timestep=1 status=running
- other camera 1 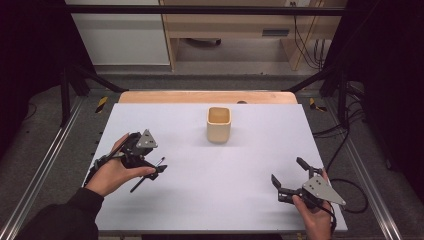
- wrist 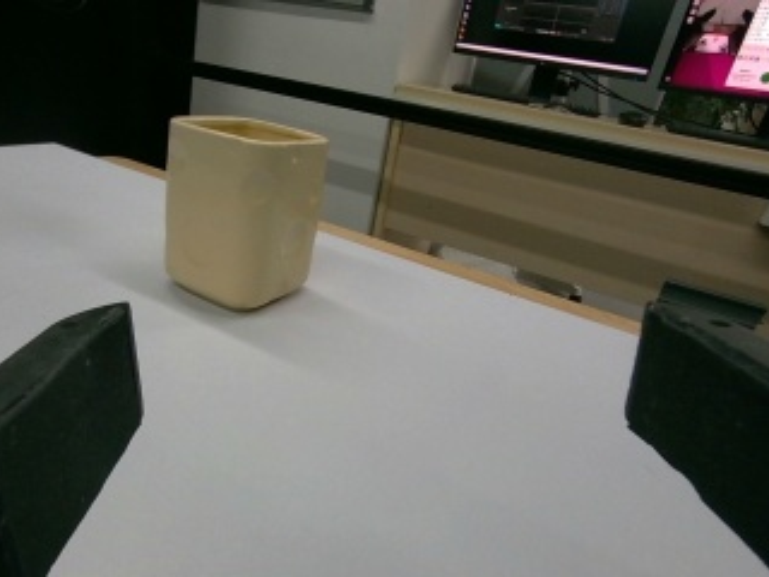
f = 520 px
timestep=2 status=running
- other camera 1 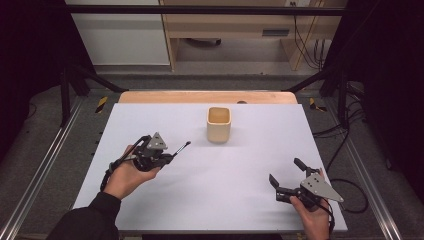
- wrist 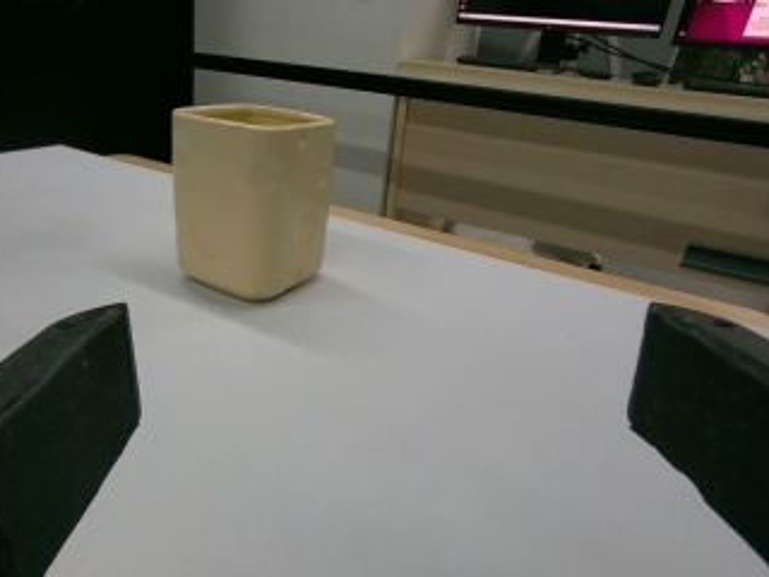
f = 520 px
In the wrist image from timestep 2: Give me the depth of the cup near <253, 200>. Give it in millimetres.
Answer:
297
